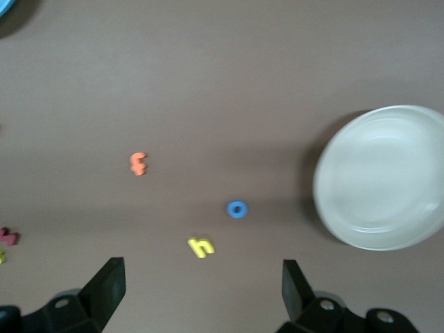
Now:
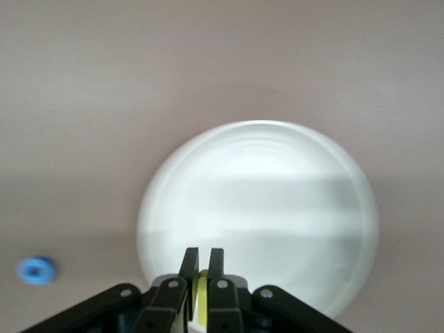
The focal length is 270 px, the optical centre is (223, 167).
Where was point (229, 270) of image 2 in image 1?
[362, 204]
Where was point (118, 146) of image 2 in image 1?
[292, 125]
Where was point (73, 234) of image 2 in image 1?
[261, 185]
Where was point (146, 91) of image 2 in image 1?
[312, 88]
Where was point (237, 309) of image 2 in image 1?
on the gripper
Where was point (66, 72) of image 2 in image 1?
[260, 78]
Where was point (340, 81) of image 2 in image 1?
out of view
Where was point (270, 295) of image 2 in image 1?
on the gripper
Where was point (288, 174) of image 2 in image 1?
[405, 139]
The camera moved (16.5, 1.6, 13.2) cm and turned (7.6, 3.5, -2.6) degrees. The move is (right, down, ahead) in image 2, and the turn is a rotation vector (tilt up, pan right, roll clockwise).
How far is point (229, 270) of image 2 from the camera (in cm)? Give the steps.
Match in image 1: (362, 204)
Lens distortion: small
Without the rotation = (362, 204) rotated by (-7.6, -3.5, 2.6) degrees = (343, 246)
Disparity in x = 343 - 229 = 114 px
Pixels from centre = 343 - 223 = 120 px
Depth = (focal length · move right - pixels from centre · move ahead) / disparity = (270 · 16.5 - 120 · 13.2) / 114 = (4455 - 1584) / 114 = 2871 / 114 = 25.2 cm
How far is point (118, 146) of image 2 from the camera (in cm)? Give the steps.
Match in image 1: (292, 125)
Lens distortion: small
Without the rotation = (292, 125) rotated by (-7.6, -3.5, 2.6) degrees = (275, 164)
Disparity in x = 275 - 118 = 157 px
Pixels from centre = 275 - 223 = 52 px
Depth = (focal length · move right - pixels from centre · move ahead) / disparity = (270 · 16.5 - 52 · 13.2) / 157 = (4455 - 686.4) / 157 = 3768.6 / 157 = 24.0 cm
